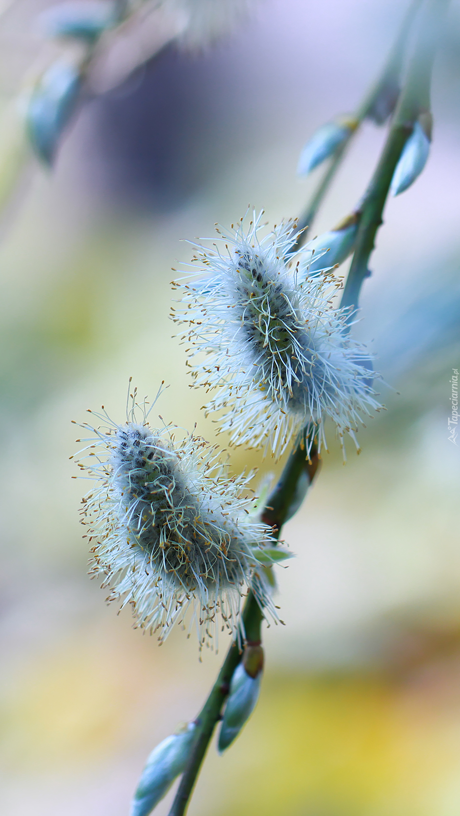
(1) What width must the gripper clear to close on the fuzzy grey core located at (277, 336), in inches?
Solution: approximately 0.3 in
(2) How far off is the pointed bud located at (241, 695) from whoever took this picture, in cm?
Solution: approximately 8.6 cm
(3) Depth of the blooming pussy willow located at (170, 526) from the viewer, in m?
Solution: approximately 0.078 m
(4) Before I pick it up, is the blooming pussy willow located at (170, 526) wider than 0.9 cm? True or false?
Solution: true
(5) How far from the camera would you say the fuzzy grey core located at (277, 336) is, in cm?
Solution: approximately 8.4 cm
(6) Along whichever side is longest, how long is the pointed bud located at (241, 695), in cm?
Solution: approximately 1.4 cm
